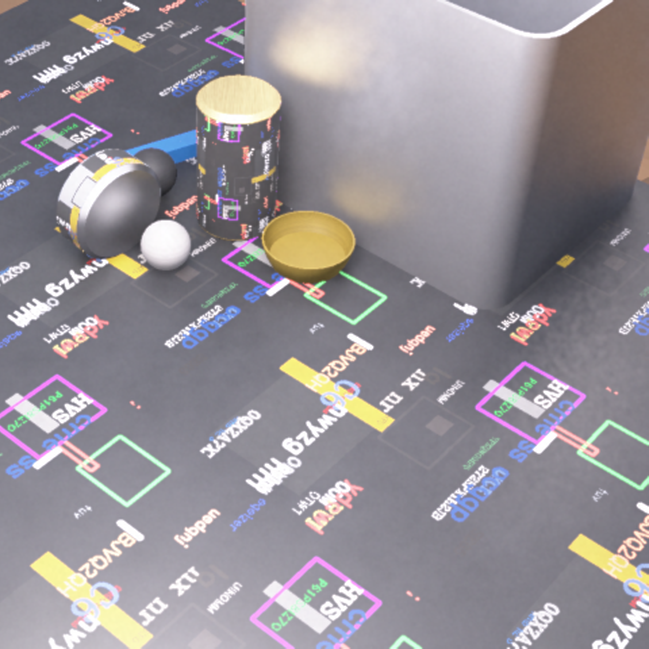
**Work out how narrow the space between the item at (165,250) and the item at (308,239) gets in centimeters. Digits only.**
5.7

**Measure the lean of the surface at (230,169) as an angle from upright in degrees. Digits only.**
0

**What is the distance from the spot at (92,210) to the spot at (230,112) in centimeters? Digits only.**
12.9

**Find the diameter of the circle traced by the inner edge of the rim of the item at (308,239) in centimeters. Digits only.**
7.1

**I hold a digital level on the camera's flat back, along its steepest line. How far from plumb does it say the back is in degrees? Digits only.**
42

